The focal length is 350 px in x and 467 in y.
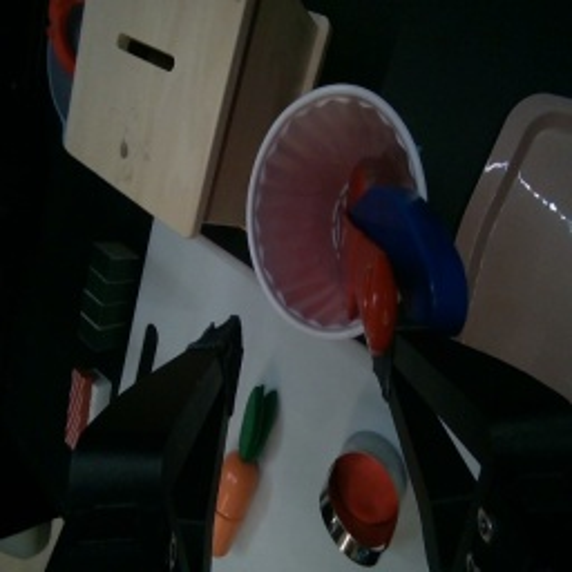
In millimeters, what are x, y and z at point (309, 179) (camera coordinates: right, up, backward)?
(15, 55, -246)

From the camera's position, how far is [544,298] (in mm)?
234

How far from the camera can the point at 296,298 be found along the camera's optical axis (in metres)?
0.223

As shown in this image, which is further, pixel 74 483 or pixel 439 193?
pixel 439 193

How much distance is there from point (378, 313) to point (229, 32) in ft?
0.545

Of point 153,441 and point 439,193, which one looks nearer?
point 153,441

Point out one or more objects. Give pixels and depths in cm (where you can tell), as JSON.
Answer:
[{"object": "red handle", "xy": [378, 280]}, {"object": "cup", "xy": [302, 191], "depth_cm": 24.7}]

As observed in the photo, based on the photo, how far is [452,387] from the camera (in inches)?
3.30

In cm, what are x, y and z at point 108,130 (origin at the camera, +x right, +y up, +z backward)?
(-13.5, 8.6, -26.1)

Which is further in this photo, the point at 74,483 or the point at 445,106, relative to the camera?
the point at 445,106

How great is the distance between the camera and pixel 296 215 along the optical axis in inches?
9.80

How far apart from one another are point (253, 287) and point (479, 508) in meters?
0.274

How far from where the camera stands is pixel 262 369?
0.334m

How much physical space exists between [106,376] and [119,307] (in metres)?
0.089

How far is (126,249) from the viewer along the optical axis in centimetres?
41.0

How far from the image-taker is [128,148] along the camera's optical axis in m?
0.253

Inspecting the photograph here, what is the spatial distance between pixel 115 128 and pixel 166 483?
0.800 feet

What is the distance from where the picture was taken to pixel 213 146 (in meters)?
0.226
